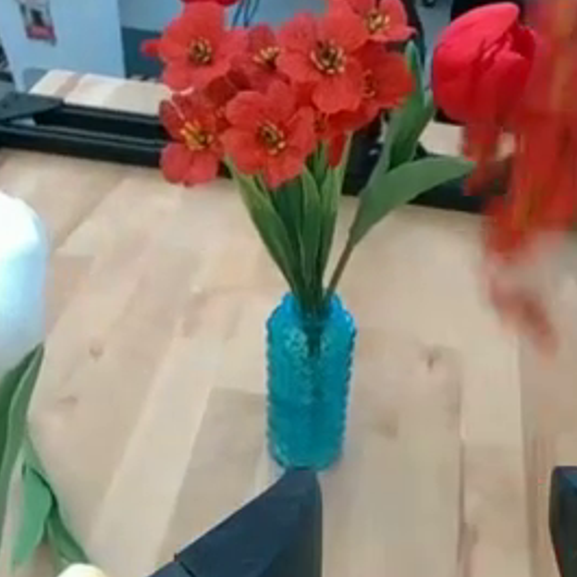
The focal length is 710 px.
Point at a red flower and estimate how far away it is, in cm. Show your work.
Pixel: (268, 138)
Endpoints: (234, 99), (303, 168)
Span in pixels = √((303 - 234)² + (168 - 99)²) = 98 px
True span ≈ 3.4 cm
Depth = focal length × true span / span in pixels = 710 × 3.4 / 98 = 24.6 cm
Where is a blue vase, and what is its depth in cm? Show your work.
Pixel: (308, 336)
Endpoints: (268, 382), (349, 382)
Span in pixels = 349 - 268 = 81 px
True span ≈ 5.0 cm
Depth = focal length × true span / span in pixels = 710 × 5.0 / 81 = 43.8 cm
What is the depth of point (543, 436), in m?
0.536
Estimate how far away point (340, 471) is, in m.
0.497
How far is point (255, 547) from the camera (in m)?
0.077
